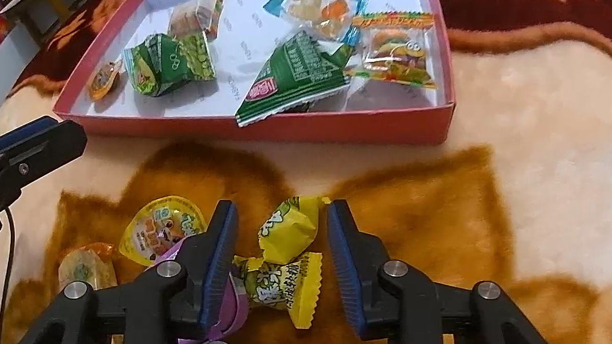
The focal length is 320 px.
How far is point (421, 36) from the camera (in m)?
0.160
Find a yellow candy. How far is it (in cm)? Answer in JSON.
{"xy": [290, 231], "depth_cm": 12.3}
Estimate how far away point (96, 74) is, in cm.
24.2
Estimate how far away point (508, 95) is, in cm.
15.0
